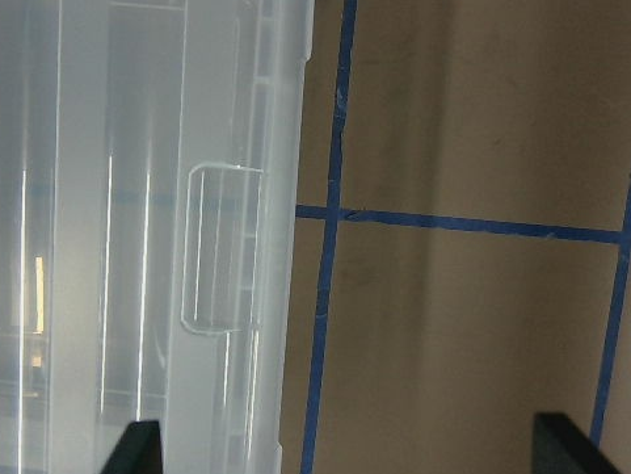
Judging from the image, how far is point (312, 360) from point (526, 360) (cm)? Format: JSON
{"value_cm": 17.6}
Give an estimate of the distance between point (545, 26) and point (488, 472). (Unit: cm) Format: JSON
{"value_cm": 36.6}
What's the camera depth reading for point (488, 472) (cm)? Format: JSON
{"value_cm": 52.5}
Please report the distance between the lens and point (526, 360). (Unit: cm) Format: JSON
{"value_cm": 50.9}
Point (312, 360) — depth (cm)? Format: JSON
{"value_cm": 50.5}
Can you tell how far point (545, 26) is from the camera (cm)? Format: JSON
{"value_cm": 46.3}
